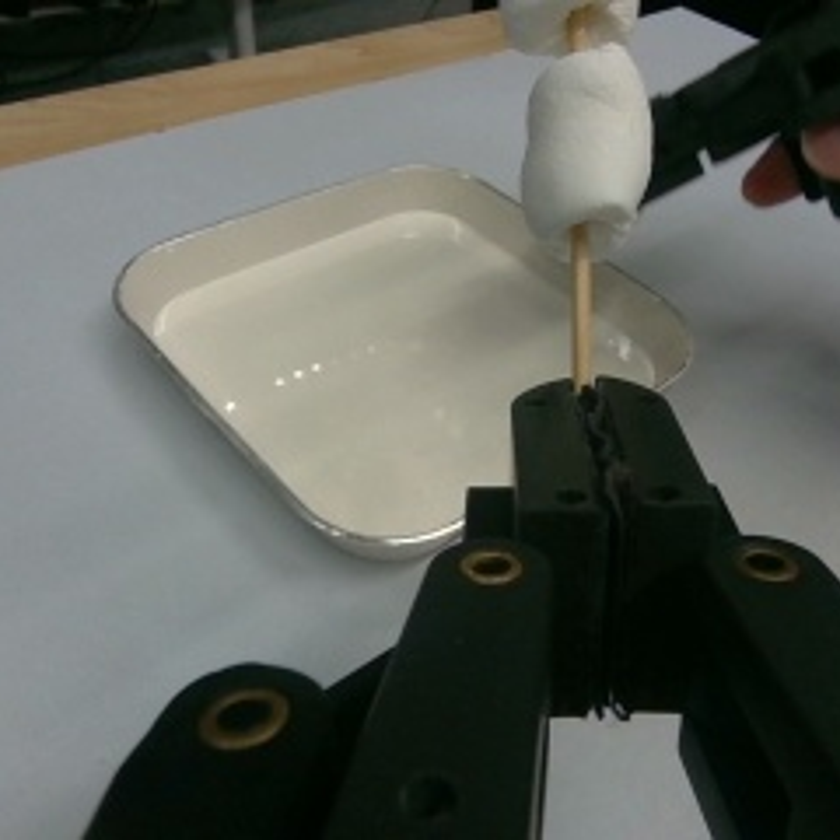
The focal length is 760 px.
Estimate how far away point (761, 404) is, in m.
0.270
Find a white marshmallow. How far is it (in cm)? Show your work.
Pixel: (586, 166)
Edge pixels: (586, 50), (586, 222)
Span in pixels = 222 - 50 = 172 px
Physical span ≈ 3.4 cm
Depth = focal length * physical span / span in pixels = 760 * 3.4 / 172 = 15.0 cm
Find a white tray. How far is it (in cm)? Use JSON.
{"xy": [348, 316], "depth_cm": 27.1}
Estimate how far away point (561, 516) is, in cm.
7.8
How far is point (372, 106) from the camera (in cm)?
38.7
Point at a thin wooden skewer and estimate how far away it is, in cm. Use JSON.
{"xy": [575, 239], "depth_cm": 15.3}
